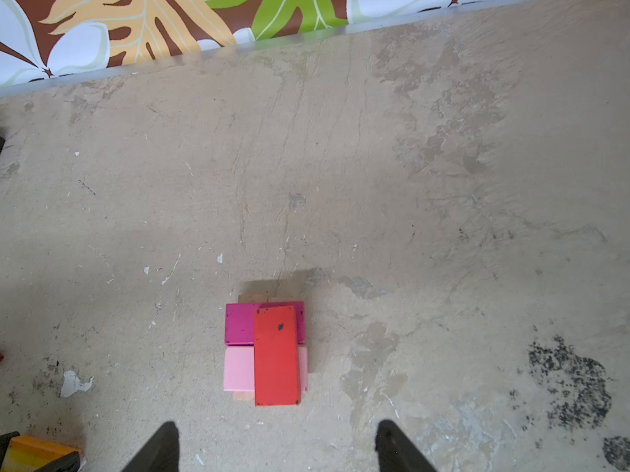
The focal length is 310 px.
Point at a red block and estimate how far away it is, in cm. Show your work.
Position in the image: (278, 384)
Endpoints: (254, 356), (297, 355)
Apparent size = √((297 − 254)² + (356 − 355)²) = 43 px
True size ≈ 2.9 cm
Depth = focal length × true size ÷ apparent size = 310 × 2.9 ÷ 43 = 20.9 cm
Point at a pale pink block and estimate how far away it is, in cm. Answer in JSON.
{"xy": [238, 380], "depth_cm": 22.0}
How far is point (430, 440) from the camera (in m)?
0.22
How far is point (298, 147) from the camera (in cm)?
29.9
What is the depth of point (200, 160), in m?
0.31
